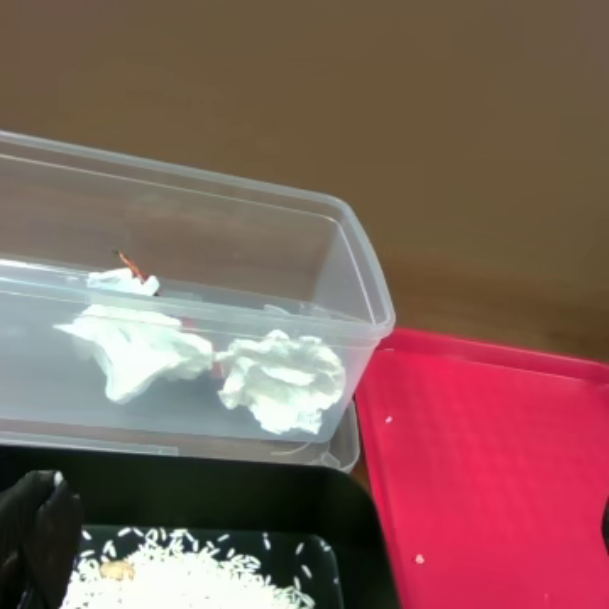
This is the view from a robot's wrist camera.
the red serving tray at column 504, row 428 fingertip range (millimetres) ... 337
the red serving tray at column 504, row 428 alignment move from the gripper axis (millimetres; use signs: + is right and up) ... 120, -187
